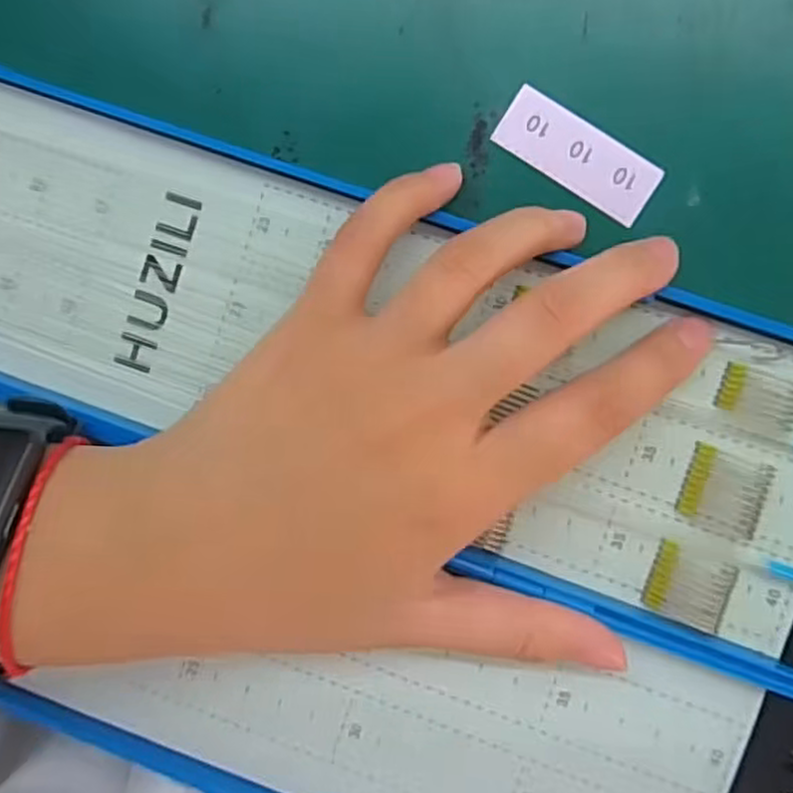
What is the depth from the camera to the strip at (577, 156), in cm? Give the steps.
Edges: (506, 108), (649, 201)
Physical span across the view ≈ 4.7 cm
Apparent span = √((649 − 506)² + (201 − 108)²) = 171 px
Focal length ≈ 720 px
Distance = focal length × physical span ÷ apparent span = 720 × 4.7 ÷ 171 = 19.8 cm
